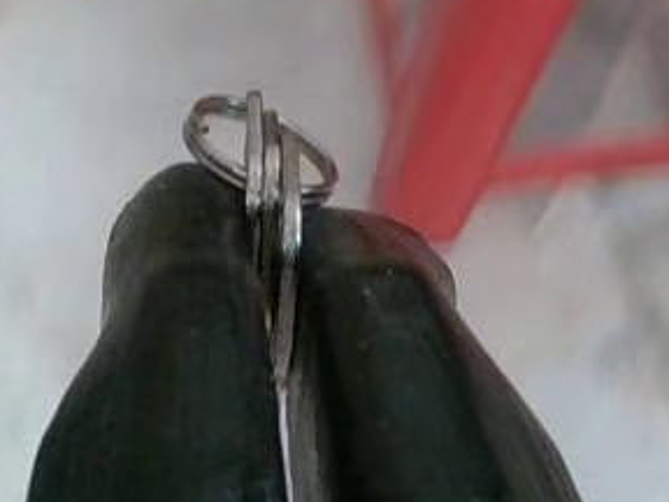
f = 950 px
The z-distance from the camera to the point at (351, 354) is 7.0 cm.
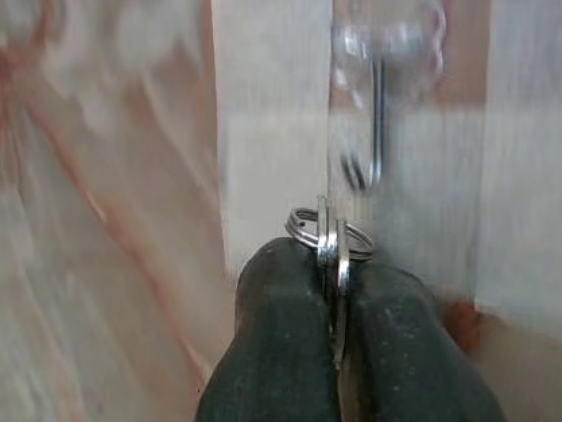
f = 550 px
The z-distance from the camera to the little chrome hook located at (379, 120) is 10.2 cm.
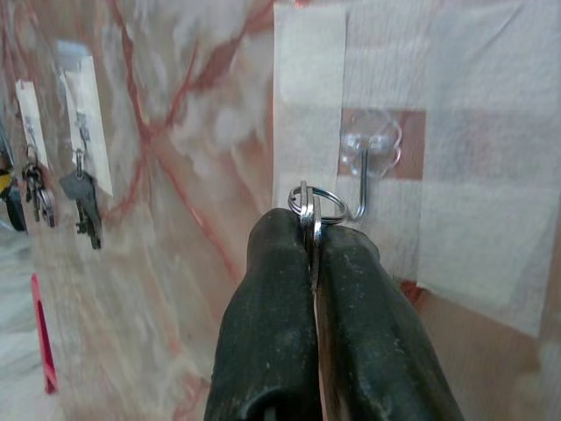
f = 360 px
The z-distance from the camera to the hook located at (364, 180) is 12.2 cm.
